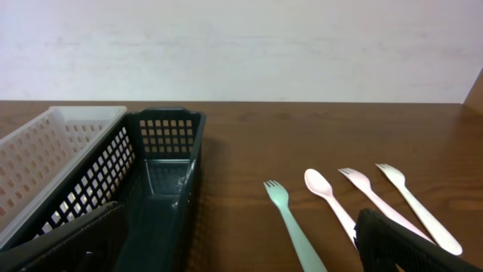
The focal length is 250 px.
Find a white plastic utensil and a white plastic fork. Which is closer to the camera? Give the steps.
White plastic utensil: pixel (440, 233), depth ≈ 28.2 cm
White plastic fork: pixel (356, 177), depth ≈ 36.7 cm
Comparison: 28.2 < 36.7
Answer: white plastic utensil
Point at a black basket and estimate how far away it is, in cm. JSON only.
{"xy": [138, 170], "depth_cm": 38.1}
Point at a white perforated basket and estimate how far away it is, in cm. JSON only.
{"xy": [44, 148], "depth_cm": 34.5}
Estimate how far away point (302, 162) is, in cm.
40.5
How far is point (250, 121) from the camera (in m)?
0.525
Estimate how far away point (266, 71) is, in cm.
56.2
